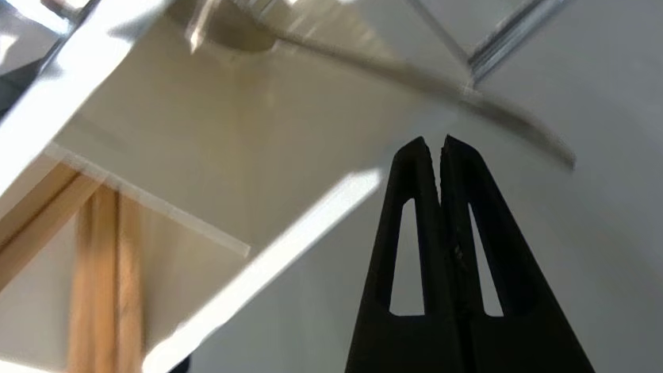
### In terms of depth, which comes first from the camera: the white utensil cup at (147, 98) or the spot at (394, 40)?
The spot at (394, 40) is closer.

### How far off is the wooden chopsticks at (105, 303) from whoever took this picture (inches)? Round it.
7 inches.

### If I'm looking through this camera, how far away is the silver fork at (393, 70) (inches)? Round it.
Somewhere near 5 inches.

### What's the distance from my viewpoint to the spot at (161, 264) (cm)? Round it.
I'd say 18 centimetres.

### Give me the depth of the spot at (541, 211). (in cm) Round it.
Looks like 15 centimetres.

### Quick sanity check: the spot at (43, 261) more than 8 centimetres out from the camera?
yes

